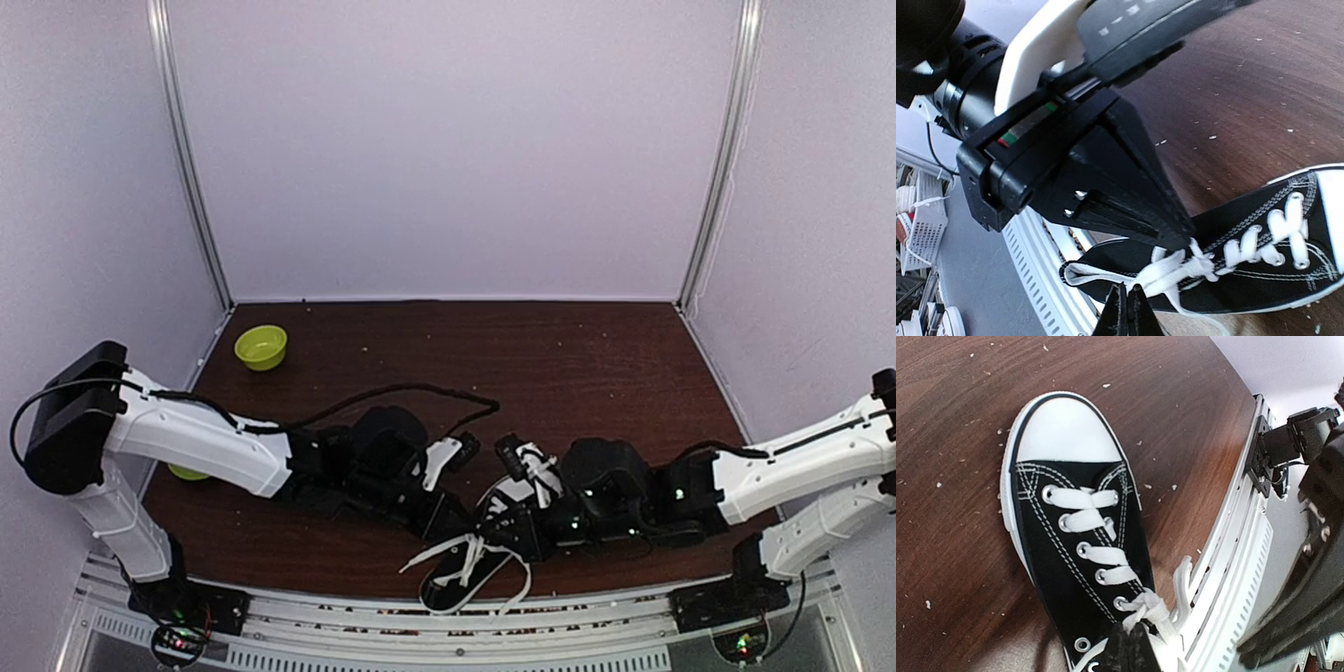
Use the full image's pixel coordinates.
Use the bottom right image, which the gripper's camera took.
Query: Is pixel <1093, 376> nearer to the camera than pixel <925, 536>, or the other way round?
[A] pixel <925, 536>
[B] pixel <1093, 376>
Result: [A] pixel <925, 536>
Query: What's the camera depth reading for pixel <958, 582>?
[A] 2.4 cm
[B] 23.9 cm
[C] 11.1 cm
[D] 5.1 cm
Result: [C] 11.1 cm
Query: In three-dimensional space, how far apart are pixel <1253, 392> and the shoe at <1079, 533>?
[A] 273.2 cm
[B] 57.9 cm
[C] 125.8 cm
Result: [B] 57.9 cm
Query: Give me the range from the camera to the shoe at <1079, 533>.
[A] 11.9 cm
[B] 21.8 cm
[C] 40.0 cm
[D] 73.2 cm
Result: [A] 11.9 cm
Query: Quick one: depth of pixel <1051, 398>?
[A] 23.3 cm
[B] 3.6 cm
[C] 6.7 cm
[D] 12.5 cm
Result: [D] 12.5 cm
Query: Give me the range from the camera to pixel <936, 486>.
[A] 22.5 cm
[B] 11.2 cm
[C] 45.3 cm
Result: [B] 11.2 cm
Query: I want to know how far pixel <1256, 500> is from pixel <958, 582>.
[A] 36.8 cm
[B] 23.5 cm
Result: [A] 36.8 cm
Query: Depth comparison between pixel <1256, 500> and pixel <1253, 392>: which is farther?
[A] pixel <1256, 500>
[B] pixel <1253, 392>
Result: [B] pixel <1253, 392>
